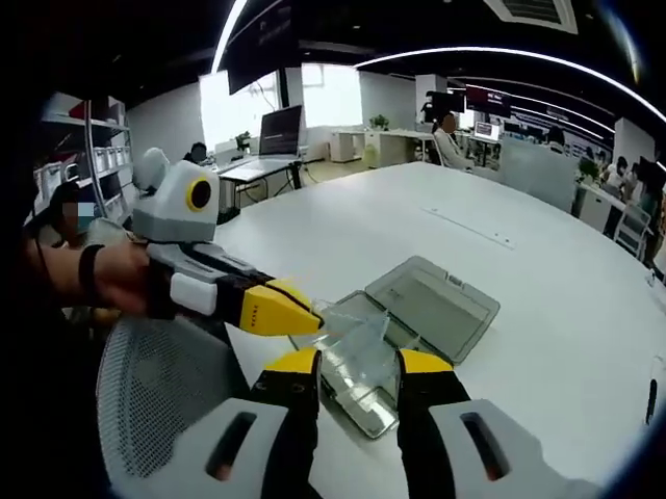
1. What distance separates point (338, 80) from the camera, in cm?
roughly 395.2 centimetres
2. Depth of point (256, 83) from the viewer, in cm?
roughly 304.8 centimetres
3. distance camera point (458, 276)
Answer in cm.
roughly 36.9 centimetres
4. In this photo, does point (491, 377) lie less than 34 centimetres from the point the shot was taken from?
yes
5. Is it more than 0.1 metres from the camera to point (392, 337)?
yes
